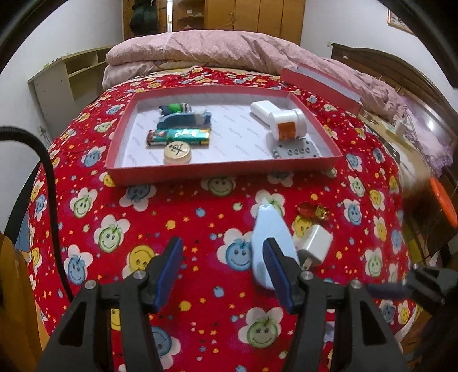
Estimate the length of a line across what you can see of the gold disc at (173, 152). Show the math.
True span ≈ 3.1 cm
Endpoints: (163, 152), (191, 152)
Span in the image = 191 − 163 = 28 px
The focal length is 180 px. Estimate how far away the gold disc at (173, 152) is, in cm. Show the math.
Distance from the camera = focal length × true span / span in the image = 180 × 3.1 / 28 = 19.9 cm
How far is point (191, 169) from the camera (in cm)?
16.2
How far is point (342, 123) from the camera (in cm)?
26.2
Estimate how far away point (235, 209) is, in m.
0.17
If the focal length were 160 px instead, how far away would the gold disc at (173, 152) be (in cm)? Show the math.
Distance from the camera = focal length × true span / span in the image = 160 × 3.1 / 28 = 17.7 cm
